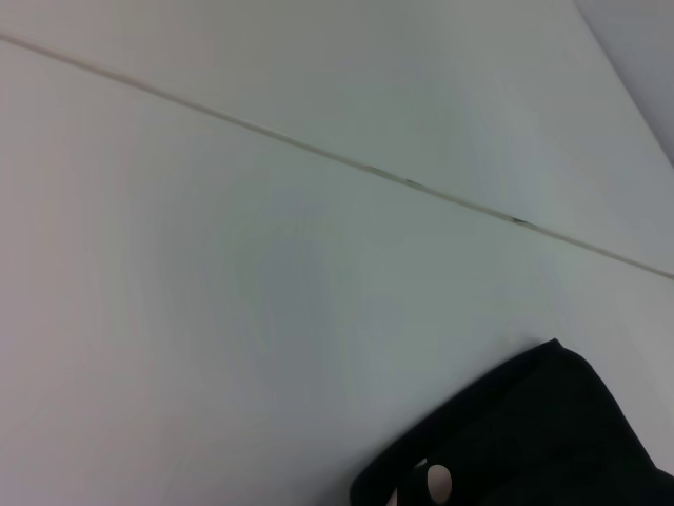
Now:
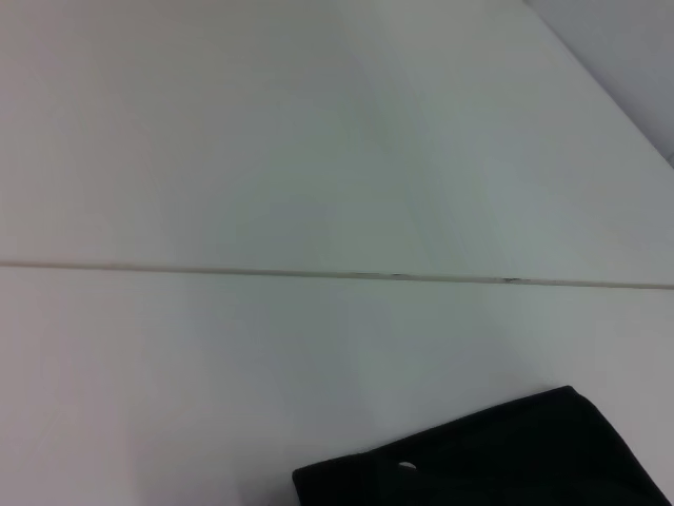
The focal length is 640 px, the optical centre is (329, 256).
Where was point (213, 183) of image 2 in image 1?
[239, 34]
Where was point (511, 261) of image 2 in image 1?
[521, 204]
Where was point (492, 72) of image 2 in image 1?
[523, 28]
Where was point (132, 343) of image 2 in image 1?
[132, 160]
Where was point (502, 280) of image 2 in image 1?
[510, 219]
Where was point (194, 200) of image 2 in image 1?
[217, 43]
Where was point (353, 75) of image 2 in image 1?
out of view
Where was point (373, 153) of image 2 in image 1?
[403, 61]
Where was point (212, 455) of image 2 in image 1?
[203, 295]
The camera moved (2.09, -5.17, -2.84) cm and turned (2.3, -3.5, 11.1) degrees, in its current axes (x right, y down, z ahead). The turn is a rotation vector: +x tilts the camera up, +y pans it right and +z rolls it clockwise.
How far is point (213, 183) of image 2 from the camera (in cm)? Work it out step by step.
In image 1: (239, 34)
Lens distortion: small
With the camera's turn undone = (239, 34) rotated by (-2.3, 3.5, -11.1) degrees = (242, 81)
Shift in y = 81 - 183 = -102 px
Pixels from centre = 81 - 256 = -175 px
Depth = (focal length * move down - pixels from centre * move ahead) / shift = (640 * (-5.17) - (-175) * (-2.84)) / (-102) = (-3308.8 - 497) / (-102) = -3805.8 / (-102) = 37.3 cm
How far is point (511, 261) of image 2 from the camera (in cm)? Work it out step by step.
In image 1: (521, 204)
Lens distortion: small
With the camera's turn undone = (521, 204) rotated by (-2.3, 3.5, -11.1) degrees = (552, 189)
Shift in y = 189 - 261 = -72 px
Pixels from centre = 189 - 256 = -67 px
Depth = (focal length * move down - pixels from centre * move ahead) / shift = (640 * (-5.17) - (-67) * (-2.84)) / (-72) = (-3308.8 - 190.28) / (-72) = -3499.08 / (-72) = 48.6 cm
